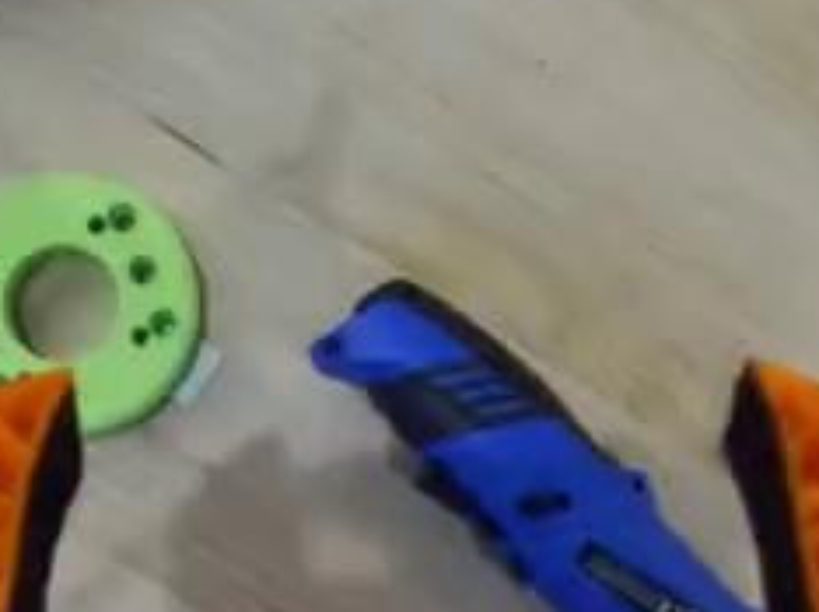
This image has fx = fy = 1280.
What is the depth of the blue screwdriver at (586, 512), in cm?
42.1
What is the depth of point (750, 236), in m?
0.47
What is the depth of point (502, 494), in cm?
41.5
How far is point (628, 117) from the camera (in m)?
0.47
